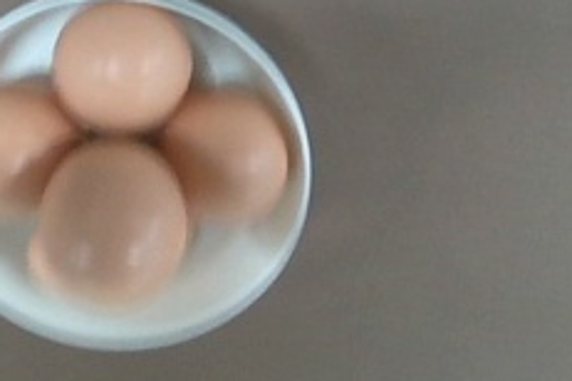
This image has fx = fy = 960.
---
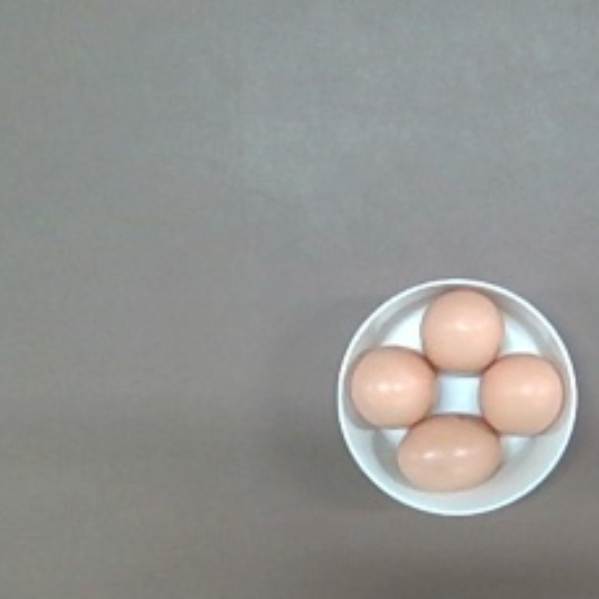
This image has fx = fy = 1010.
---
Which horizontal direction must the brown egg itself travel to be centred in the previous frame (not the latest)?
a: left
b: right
b: right
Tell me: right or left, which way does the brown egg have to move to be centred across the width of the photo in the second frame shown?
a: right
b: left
b: left
